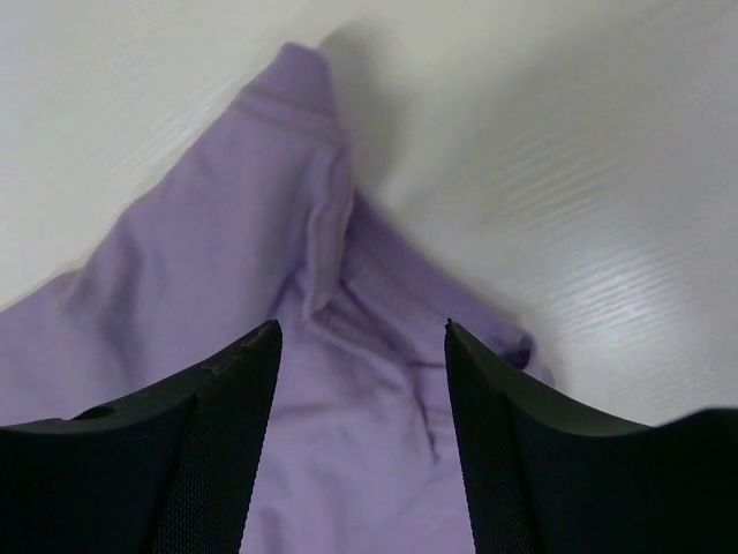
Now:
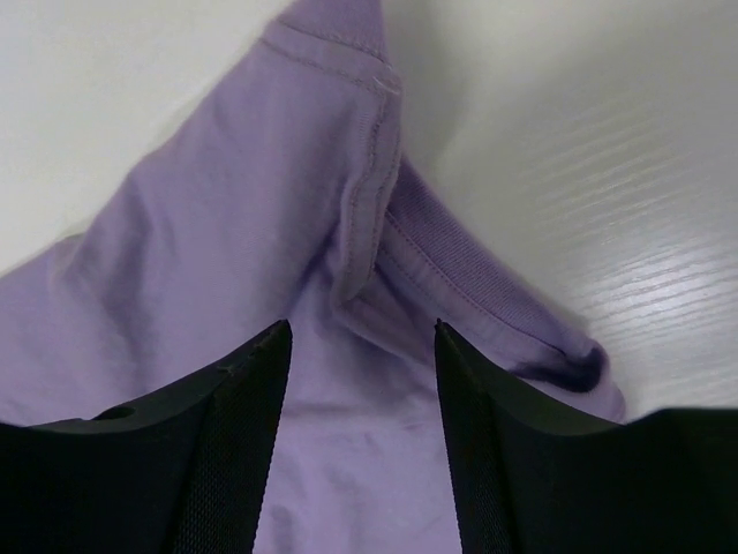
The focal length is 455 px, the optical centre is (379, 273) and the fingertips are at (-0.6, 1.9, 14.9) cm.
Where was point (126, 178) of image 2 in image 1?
[118, 220]
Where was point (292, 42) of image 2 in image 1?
[261, 105]
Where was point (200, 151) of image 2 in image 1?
[186, 193]
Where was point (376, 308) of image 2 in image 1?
[342, 316]
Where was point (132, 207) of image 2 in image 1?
[125, 243]
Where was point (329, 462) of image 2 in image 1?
[310, 457]
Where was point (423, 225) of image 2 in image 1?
[376, 242]
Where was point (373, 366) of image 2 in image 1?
[342, 367]
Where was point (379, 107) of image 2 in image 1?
[334, 153]
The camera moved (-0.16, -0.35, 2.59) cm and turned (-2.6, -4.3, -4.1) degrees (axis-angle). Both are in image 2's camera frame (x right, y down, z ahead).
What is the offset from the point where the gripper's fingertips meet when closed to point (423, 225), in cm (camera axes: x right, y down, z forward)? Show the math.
In image 1: (376, 242)
Lens distortion: small
With the camera's turn undone = (376, 242) rotated by (2.6, 4.3, 4.1) degrees = (413, 222)
Shift in x = 413 - 423 = -10 px
Pixels from centre = 413 - 379 = 34 px
Depth = (focal length · move right - pixels from centre · move ahead) / shift = (455 · (-0.16) - 34 · 2.59) / (-10) = (-72.8 - 88.06) / (-10) = -160.86 / (-10) = 16.1 cm
Right of the camera = (x - centre x) · depth / focal length = (423 - 379) · 16.1 / 455 = 1.6 cm
Down from the camera = (y - centre y) · depth / focal length = (225 - 273) · 16.1 / 455 = -1.7 cm
From the fingertips = (right, down, depth) - fingertips = (1.6, -1.7, 16.1) - (-0.6, 1.9, 14.9) = (2.2, -3.6, 1.2) cm
If I closed now, would that point be between the fingertips? no
